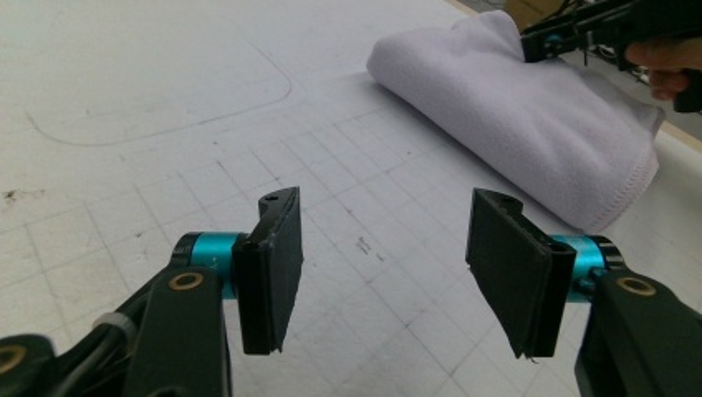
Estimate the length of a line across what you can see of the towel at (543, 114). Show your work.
Actual size ≈ 17.7 cm
Edge pixels: (426, 28), (645, 189)
Size in pixels = √((645 - 426)² + (189 - 28)²) = 272 px
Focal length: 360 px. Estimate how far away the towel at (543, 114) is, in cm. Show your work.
Distance = focal length × actual size / size in pixels = 360 × 17.7 / 272 = 23.4 cm
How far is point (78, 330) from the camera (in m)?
0.118
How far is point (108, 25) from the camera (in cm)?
24.2
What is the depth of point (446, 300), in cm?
16.2
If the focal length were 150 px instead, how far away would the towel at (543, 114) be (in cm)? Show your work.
Distance = focal length × actual size / size in pixels = 150 × 17.7 / 272 = 9.8 cm
